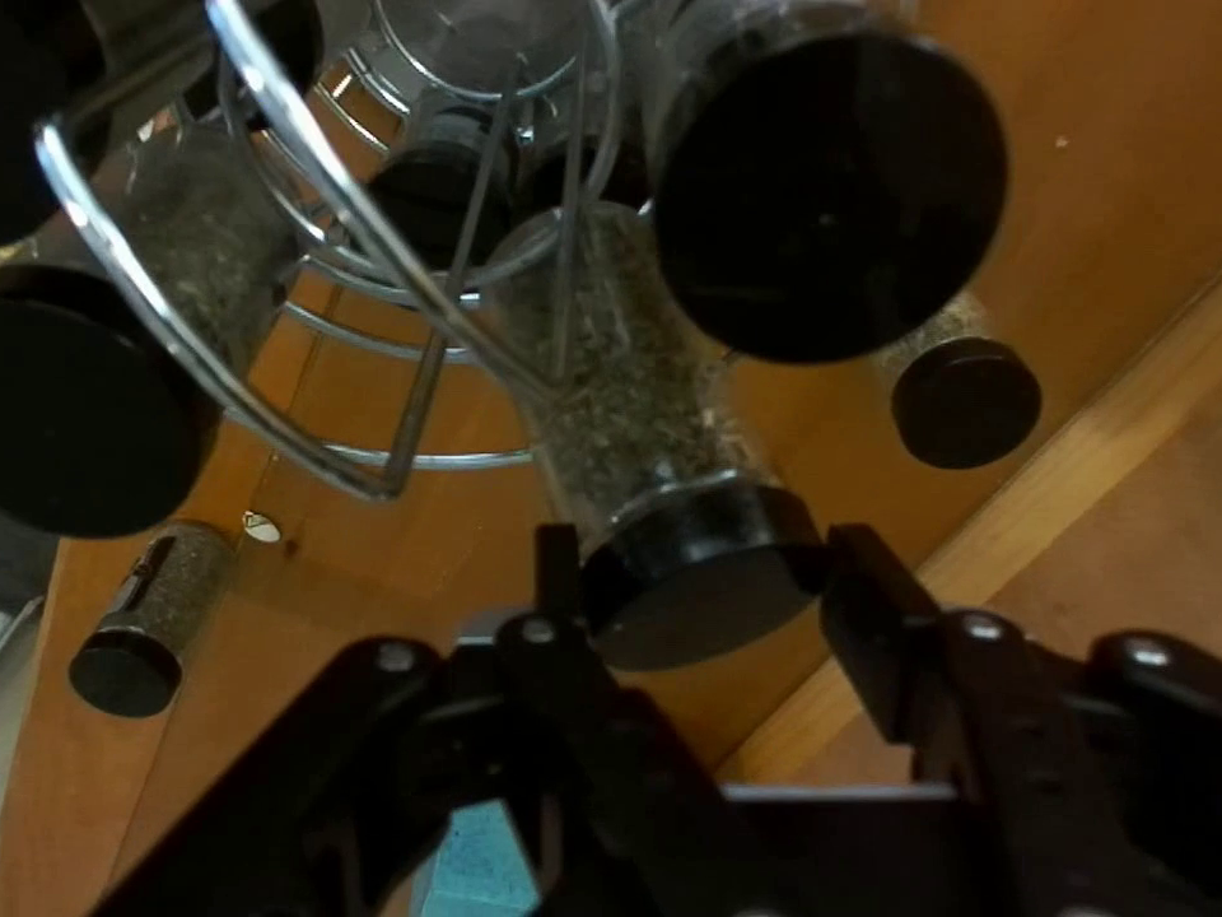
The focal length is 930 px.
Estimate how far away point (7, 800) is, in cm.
61.8
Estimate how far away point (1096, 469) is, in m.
0.383
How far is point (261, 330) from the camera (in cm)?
18.3
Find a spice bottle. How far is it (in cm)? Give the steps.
Position in the image: (824, 131)
Edges: (653, 180), (1006, 180)
Size in the image = 1006 - 653 = 353 px
Actual size ≈ 4.4 cm
Distance = focal length * actual size / size in the image = 930 * 4.4 / 353 = 11.6 cm
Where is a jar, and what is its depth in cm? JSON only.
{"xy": [666, 492], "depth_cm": 15.7}
